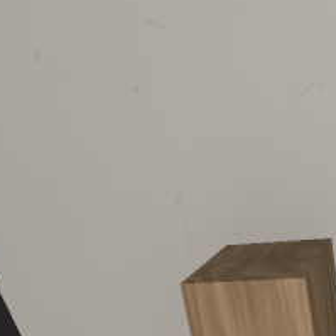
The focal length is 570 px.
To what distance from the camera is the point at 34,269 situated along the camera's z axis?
179 mm

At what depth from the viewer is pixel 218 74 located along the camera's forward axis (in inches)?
5.59

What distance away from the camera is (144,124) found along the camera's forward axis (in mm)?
153

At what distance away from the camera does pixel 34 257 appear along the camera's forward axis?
0.178 meters

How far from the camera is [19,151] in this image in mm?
173

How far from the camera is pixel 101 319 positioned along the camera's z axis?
172 mm

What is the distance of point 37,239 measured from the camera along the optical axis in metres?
0.176
